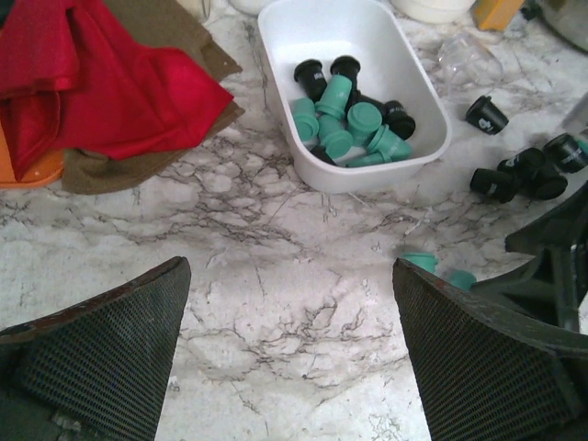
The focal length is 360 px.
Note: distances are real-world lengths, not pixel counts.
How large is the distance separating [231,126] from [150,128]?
90 millimetres

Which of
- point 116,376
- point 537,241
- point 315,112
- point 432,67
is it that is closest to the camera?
point 116,376

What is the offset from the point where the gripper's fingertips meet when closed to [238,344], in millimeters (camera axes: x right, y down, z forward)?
(-41, 87, 159)

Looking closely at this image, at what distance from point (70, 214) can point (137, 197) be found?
0.206ft

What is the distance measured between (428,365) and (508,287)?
177 mm

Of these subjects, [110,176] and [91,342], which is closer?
[91,342]

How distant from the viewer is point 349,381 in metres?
0.305

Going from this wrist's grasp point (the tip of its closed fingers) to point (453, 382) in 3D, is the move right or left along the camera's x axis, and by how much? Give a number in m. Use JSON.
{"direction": "right", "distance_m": 0.049}

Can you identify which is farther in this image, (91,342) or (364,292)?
(364,292)

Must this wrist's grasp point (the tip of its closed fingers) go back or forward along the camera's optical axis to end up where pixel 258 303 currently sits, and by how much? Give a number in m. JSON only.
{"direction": "forward", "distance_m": 0.175}

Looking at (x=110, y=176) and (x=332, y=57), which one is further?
(x=332, y=57)

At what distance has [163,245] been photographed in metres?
0.338

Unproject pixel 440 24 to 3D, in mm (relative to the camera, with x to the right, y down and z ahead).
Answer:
(215, -289, 521)

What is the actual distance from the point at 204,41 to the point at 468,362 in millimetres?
425

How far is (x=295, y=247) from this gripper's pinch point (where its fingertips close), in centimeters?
20.2

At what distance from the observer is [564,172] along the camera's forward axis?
429 mm

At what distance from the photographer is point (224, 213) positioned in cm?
35.9

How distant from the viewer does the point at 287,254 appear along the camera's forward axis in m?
0.347

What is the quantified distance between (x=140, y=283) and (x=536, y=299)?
24.7cm

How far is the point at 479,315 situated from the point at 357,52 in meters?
0.453

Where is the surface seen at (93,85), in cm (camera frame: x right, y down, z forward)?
(-15.9, -10.8, 28.3)

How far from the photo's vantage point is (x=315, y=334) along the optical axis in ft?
1.046

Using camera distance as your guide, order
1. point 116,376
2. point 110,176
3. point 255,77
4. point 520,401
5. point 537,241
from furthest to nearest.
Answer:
point 255,77, point 110,176, point 537,241, point 116,376, point 520,401

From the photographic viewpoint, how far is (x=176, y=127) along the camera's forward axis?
368 mm

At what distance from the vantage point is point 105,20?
1.084 ft

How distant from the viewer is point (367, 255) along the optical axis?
1.171ft

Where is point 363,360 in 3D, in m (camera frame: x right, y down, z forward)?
(0.061, 0.122, 0.314)
